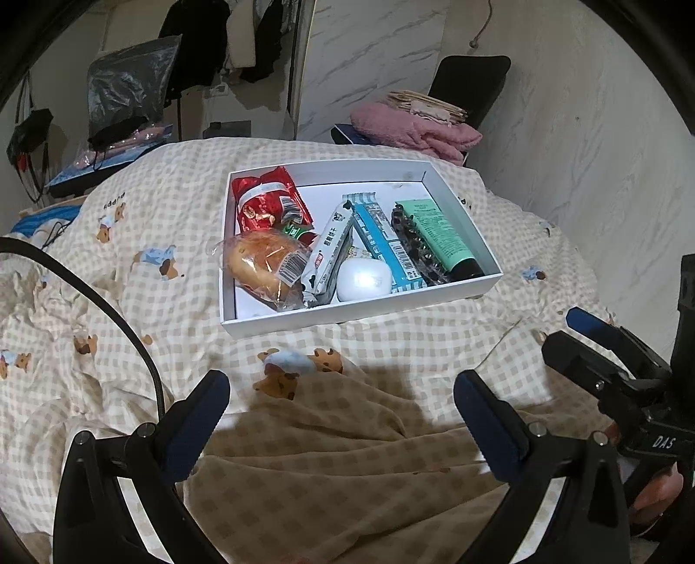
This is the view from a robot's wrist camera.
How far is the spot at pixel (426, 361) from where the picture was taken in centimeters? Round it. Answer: 24
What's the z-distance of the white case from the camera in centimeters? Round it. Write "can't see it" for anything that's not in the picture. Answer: 23
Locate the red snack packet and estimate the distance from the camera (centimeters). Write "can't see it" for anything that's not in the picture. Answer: (267, 201), 25 cm
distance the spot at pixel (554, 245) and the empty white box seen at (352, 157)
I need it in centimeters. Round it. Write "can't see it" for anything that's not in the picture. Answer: can't see it
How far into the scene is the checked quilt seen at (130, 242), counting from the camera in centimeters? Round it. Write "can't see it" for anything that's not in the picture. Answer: 27
